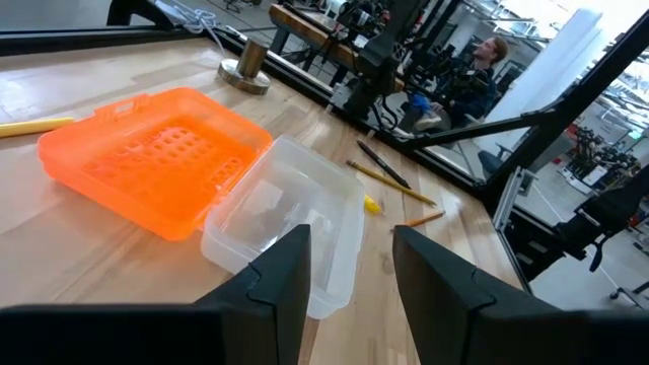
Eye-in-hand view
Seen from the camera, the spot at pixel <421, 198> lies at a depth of 0.600 m.
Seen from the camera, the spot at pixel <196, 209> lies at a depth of 0.311 m.
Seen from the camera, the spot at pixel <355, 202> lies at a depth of 0.414 m.
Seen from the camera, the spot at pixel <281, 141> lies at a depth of 0.419 m.
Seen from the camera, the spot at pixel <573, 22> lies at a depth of 3.492 m.
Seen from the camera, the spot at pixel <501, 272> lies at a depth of 0.534 m.
